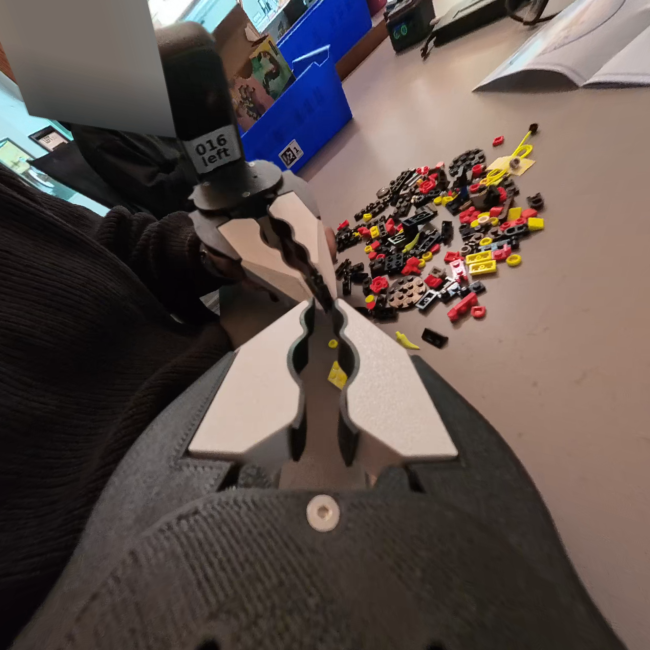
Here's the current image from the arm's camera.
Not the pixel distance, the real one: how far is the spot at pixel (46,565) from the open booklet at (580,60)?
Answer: About 51.0 cm.
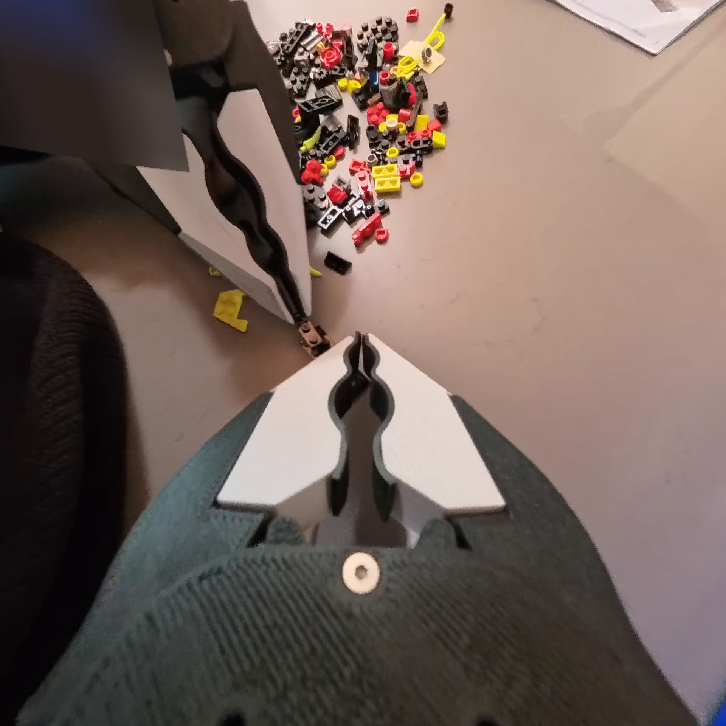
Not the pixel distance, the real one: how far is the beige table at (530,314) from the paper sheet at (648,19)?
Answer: About 21.0 cm.
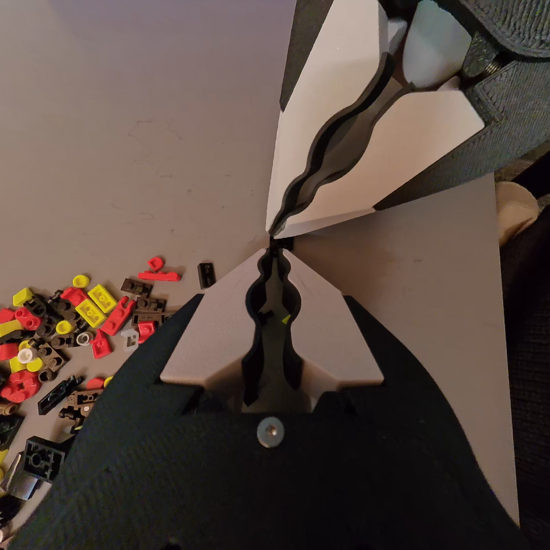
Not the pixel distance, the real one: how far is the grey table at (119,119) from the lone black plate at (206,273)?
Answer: About 13.0 cm.
